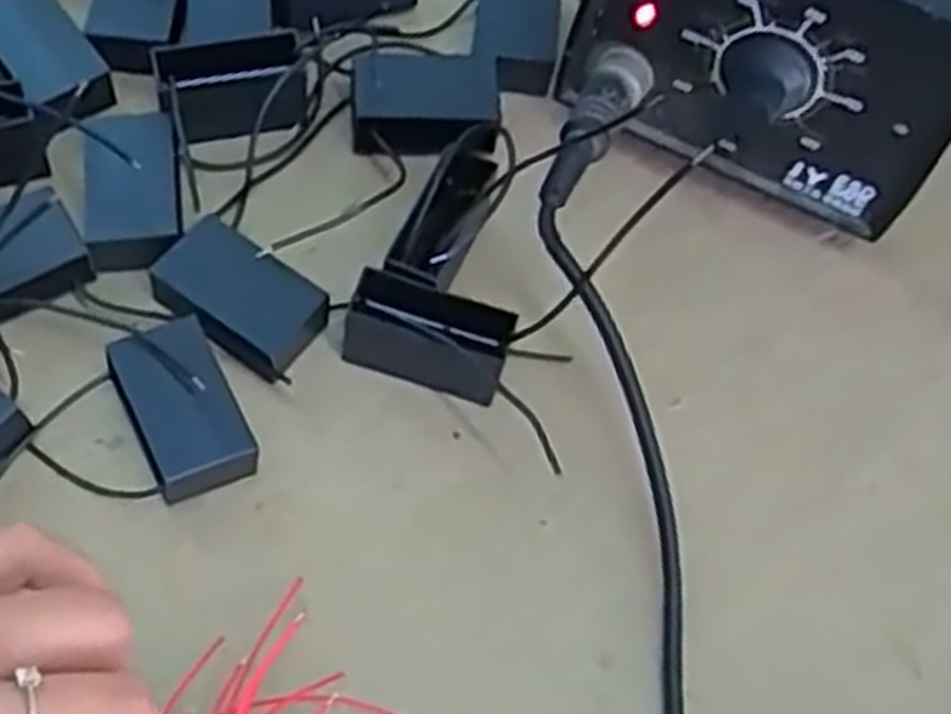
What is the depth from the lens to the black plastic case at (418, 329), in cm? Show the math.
Edges: (347, 312), (504, 362)
Real size across the line of sight ≈ 4.9 cm
Size in the image = sqrt((504 - 347)^2 + (362 - 312)^2) = 165 px
Focal length ≈ 1150 px
Distance = focal length * real size / size in the image = 1150 * 4.9 / 165 = 34.2 cm
